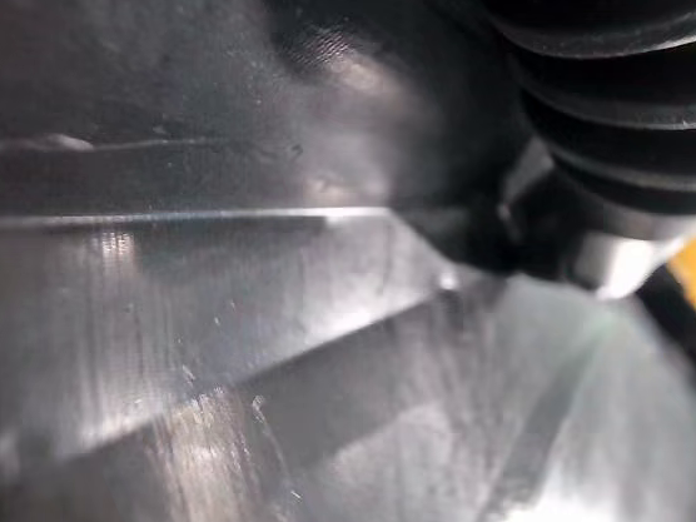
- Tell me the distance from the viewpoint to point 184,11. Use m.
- It's 0.061 meters away.
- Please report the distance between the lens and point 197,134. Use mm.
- 81 millimeters, roughly.
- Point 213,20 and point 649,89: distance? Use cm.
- I get 7.1 centimeters.
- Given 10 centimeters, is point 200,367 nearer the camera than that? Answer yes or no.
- yes
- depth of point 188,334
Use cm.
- I'd say 8.0 centimeters.
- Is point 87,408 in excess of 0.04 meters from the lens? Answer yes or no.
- yes
